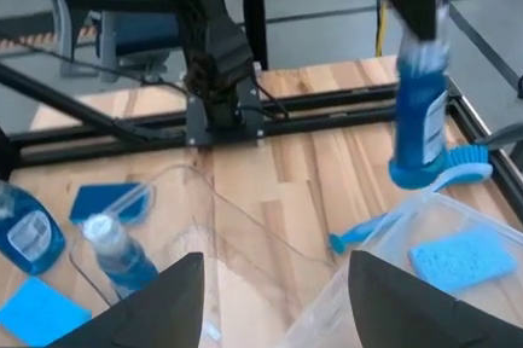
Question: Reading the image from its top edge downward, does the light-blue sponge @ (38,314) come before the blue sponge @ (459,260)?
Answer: No.

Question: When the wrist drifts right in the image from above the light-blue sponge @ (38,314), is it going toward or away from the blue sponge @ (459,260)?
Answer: Toward.

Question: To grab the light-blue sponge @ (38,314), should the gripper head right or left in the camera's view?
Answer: Left.

